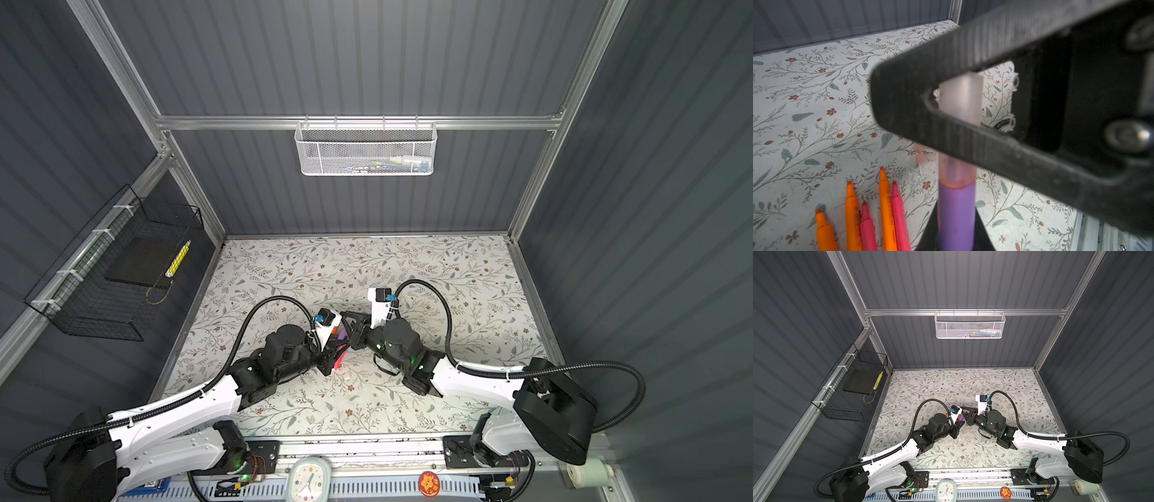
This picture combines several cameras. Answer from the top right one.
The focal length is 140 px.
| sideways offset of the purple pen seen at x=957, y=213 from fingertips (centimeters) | 0.1 to the right |
